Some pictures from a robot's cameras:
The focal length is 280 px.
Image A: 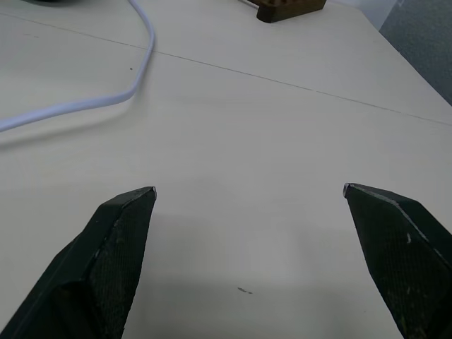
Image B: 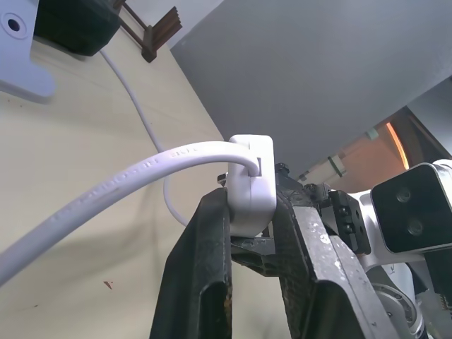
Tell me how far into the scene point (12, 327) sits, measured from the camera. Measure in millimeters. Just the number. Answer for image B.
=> 125
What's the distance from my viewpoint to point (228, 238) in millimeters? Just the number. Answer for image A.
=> 131
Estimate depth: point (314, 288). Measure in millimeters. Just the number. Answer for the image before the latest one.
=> 123
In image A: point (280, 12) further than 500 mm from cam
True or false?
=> False
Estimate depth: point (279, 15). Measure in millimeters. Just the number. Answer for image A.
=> 357
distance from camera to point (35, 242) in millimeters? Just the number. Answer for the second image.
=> 63
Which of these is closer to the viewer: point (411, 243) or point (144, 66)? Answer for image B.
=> point (411, 243)
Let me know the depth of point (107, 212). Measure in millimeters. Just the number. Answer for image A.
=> 73
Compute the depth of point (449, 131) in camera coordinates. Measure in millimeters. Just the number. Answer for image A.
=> 268
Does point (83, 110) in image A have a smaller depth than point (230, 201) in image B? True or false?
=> False
